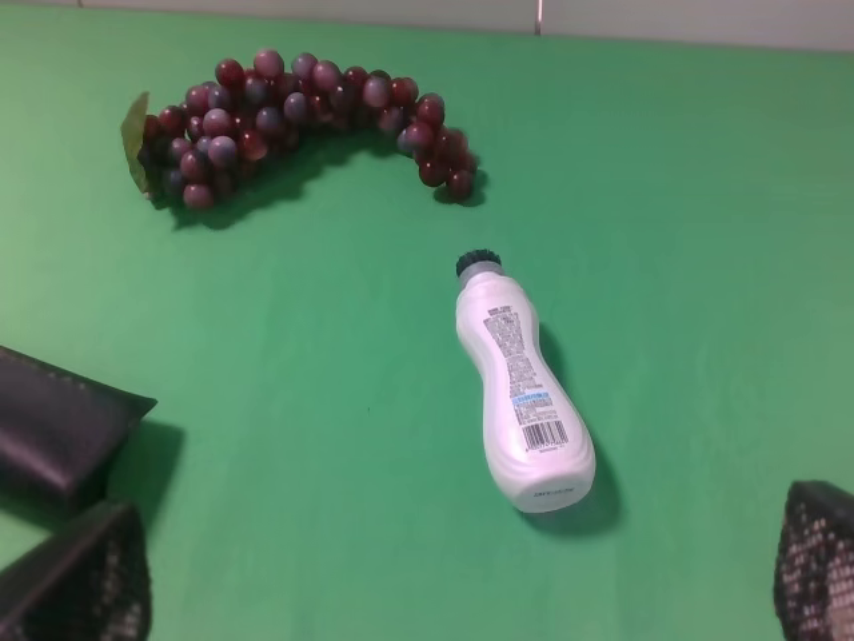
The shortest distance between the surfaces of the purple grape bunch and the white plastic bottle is 7 cm.
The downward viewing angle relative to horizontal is 50°.
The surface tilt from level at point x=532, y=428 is 4°.
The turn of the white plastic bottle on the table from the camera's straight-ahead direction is 11°.
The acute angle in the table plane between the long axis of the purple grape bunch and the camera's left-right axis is 2°.
